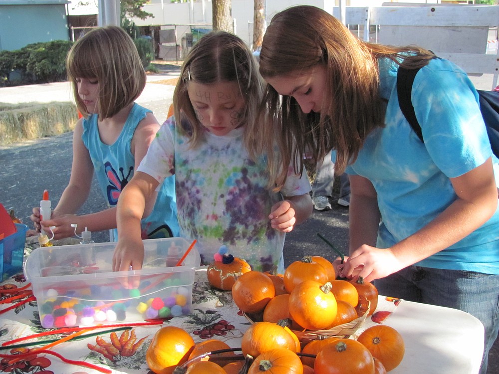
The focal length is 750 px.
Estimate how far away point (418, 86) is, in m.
1.534
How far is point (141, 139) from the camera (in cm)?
221.6
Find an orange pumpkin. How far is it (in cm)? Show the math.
Pixel: (266, 338)
Opposite edges: (241, 340), (292, 337)
Size in the image = sqrt((292 - 241)^2 + (340 - 337)^2) = 51 px
Actual size: about 9.0 cm
Depth = focal length * actual size / size in the image = 750 * 9.0 / 51 = 132.4 cm
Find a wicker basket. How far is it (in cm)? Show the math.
Pixel: (325, 333)
Opposite edges: (249, 321), (361, 325)
Size in the image = sqrt((361 - 249)^2 + (325 - 321)^2) = 112 px
Actual size: about 20.7 cm
Depth = focal length * actual size / size in the image = 750 * 20.7 / 112 = 138.6 cm
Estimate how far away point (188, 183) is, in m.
1.954
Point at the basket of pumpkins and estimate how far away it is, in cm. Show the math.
Pixel: (297, 296)
Opposite edges: (207, 275), (373, 311)
Size in the image = sqrt((373 - 207)^2 + (311 - 275)^2) = 170 px
Actual size: about 33.4 cm
Depth = focal length * actual size / size in the image = 750 * 33.4 / 170 = 147.4 cm
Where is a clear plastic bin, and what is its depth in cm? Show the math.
Pixel: (106, 288)
Opposite edges: (33, 287), (193, 280)
Size in the image = sqrt((193 - 33)^2 + (287 - 280)^2) = 160 px
Actual size: about 33.7 cm
Depth = focal length * actual size / size in the image = 750 * 33.7 / 160 = 158.0 cm
